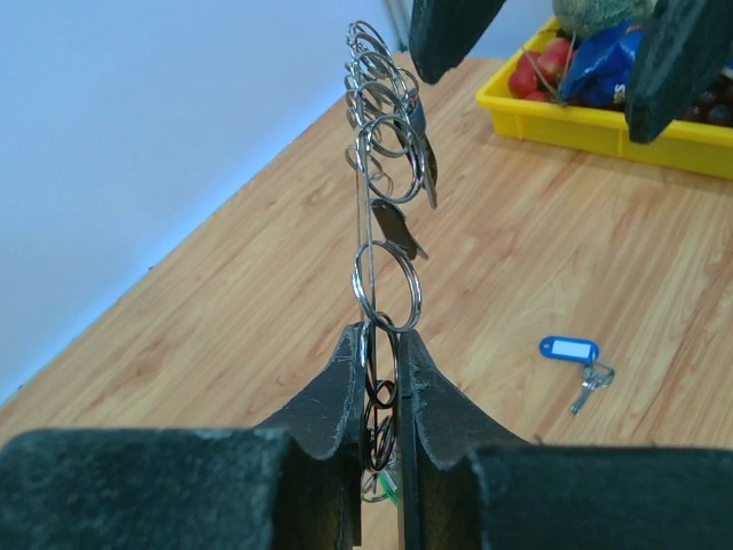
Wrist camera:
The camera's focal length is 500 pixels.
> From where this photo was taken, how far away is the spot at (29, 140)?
approximately 0.60 m
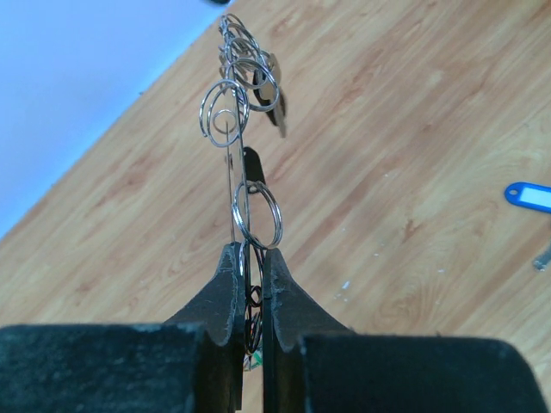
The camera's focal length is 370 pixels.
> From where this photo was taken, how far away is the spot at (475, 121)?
approximately 0.36 m
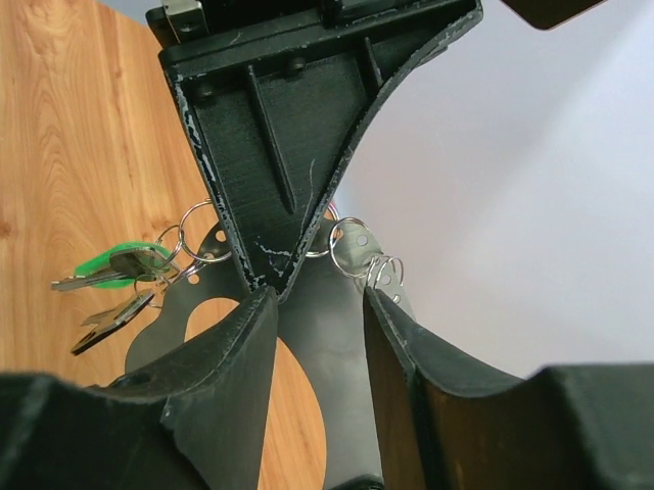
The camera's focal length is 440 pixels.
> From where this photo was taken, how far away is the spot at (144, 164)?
approximately 0.54 m
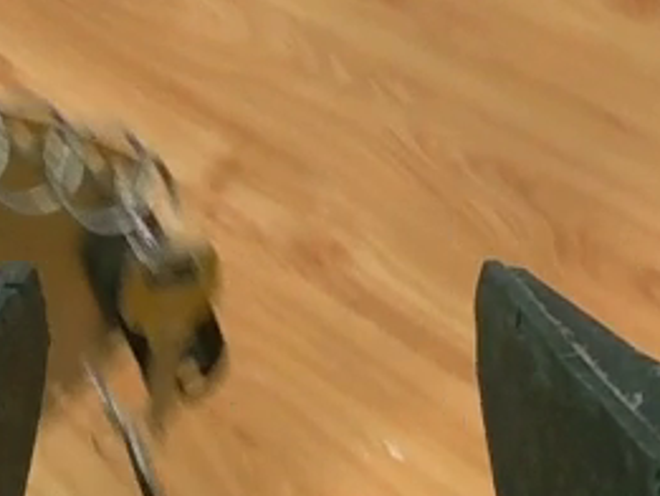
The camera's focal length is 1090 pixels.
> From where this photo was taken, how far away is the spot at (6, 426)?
approximately 0.12 m
